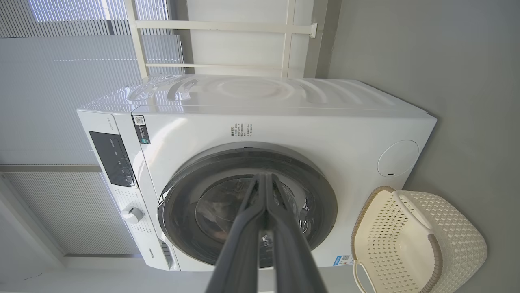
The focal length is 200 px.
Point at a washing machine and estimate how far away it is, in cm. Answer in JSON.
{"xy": [187, 132], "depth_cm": 41.4}
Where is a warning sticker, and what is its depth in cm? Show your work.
Position in the image: (241, 129)
Opposite edges: (230, 130), (252, 130)
Apparent size = 252 − 230 = 22 px
Actual size ≈ 4.5 cm
Distance from the camera = focal length × actual size ÷ apparent size = 200 × 4.5 ÷ 22 = 40.9 cm
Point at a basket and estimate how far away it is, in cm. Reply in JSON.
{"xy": [419, 248], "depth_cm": 50.7}
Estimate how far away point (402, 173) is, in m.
0.49
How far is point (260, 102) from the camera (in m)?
0.46
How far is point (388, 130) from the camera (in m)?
0.43
